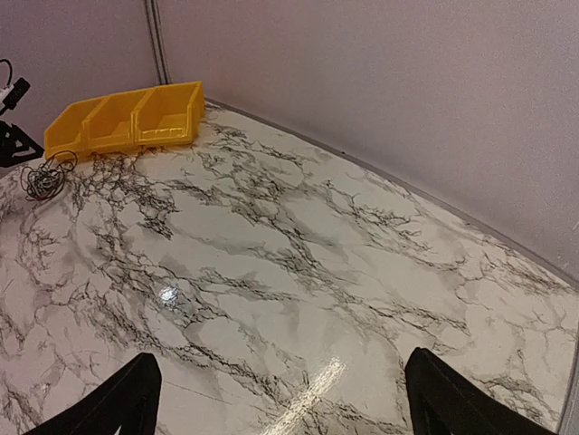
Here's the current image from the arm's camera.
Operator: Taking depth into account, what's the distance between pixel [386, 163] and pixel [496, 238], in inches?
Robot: My estimate is 9.1 inches.
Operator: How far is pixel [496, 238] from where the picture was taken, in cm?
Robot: 40.4 centimeters, roughly.
